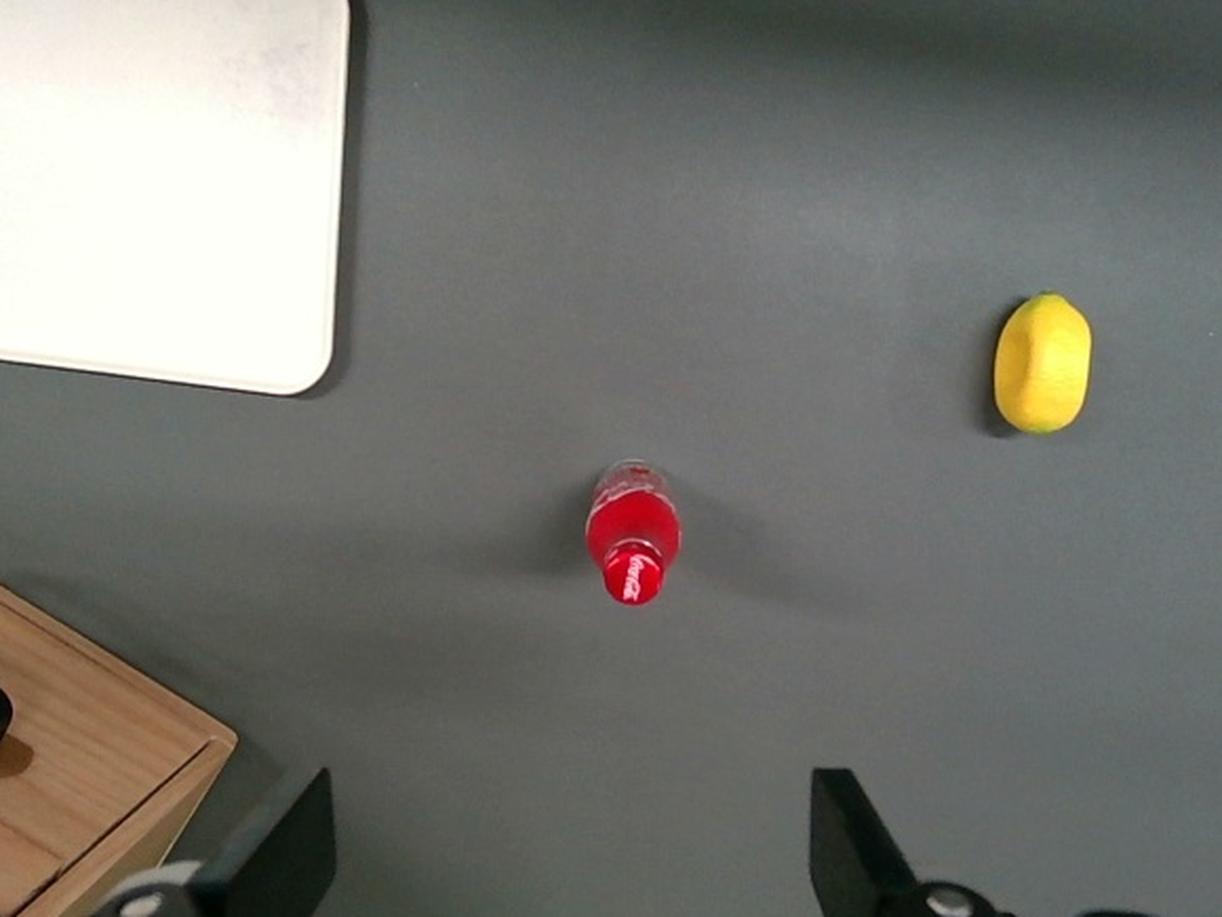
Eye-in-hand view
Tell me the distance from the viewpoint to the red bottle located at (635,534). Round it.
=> 40 cm
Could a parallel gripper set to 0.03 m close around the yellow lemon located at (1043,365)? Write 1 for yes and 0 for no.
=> 0
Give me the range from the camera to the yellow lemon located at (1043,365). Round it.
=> 49 cm
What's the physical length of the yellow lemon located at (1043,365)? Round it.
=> 8 cm
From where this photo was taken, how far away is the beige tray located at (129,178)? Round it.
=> 52 cm
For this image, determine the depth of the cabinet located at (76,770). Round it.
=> 49 cm
